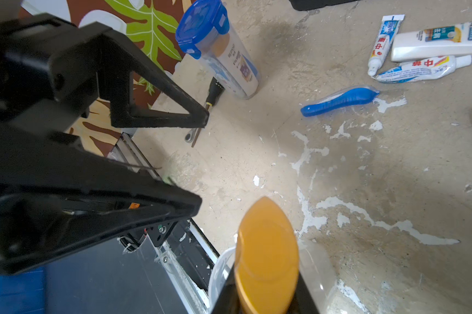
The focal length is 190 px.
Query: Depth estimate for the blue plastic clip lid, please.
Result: 26.1 cm
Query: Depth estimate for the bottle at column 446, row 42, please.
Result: 22.3 cm
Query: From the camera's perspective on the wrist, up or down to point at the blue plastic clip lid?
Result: up
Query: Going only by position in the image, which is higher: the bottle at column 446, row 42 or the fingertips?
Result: the bottle at column 446, row 42
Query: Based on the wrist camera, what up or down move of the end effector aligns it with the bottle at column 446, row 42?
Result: up: 11.0 cm
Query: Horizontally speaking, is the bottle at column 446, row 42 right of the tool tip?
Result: yes
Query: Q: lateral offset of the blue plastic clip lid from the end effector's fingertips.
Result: left: 8.2 cm
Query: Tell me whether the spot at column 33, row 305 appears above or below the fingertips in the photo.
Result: below
